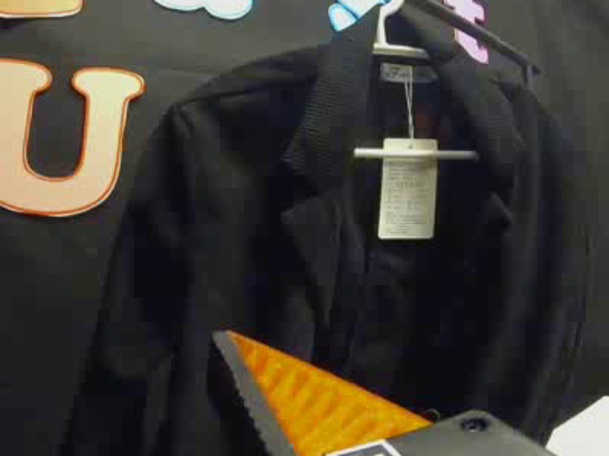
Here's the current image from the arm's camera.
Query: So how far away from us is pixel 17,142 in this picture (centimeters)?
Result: From where the picture was taken, pixel 17,142 is about 72 centimeters away.
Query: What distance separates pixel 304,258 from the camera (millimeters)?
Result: From the lens, pixel 304,258 is about 386 millimeters away.
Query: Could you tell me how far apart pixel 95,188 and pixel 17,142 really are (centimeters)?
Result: Straight-line distance, pixel 95,188 to pixel 17,142: 17 centimeters.
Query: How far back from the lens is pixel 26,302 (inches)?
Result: The camera sees pixel 26,302 at a depth of 30 inches.
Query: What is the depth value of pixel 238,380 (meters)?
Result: The depth of pixel 238,380 is 0.13 meters.
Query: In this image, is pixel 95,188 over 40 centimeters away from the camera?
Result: yep
